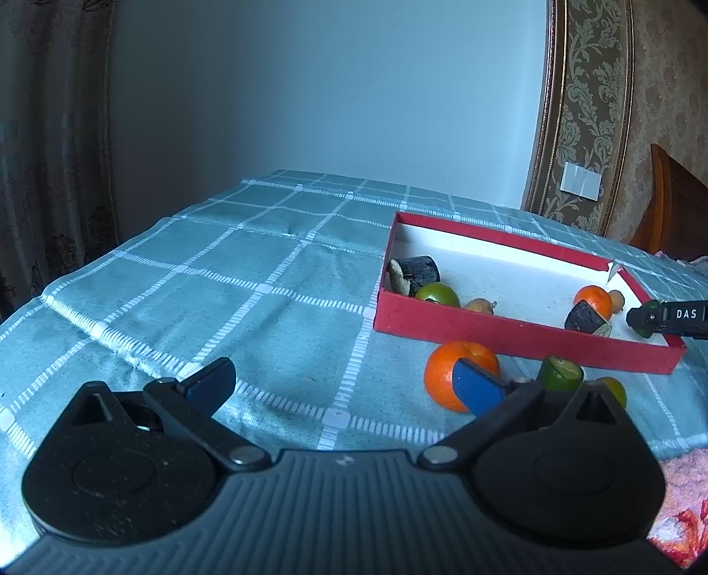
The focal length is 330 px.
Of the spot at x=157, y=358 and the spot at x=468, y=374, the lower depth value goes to the spot at x=468, y=374.
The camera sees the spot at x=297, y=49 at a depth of 692 millimetres.
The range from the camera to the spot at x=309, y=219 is 423 millimetres.
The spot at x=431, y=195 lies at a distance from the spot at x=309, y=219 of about 313 millimetres.
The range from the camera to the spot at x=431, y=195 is 628 millimetres.
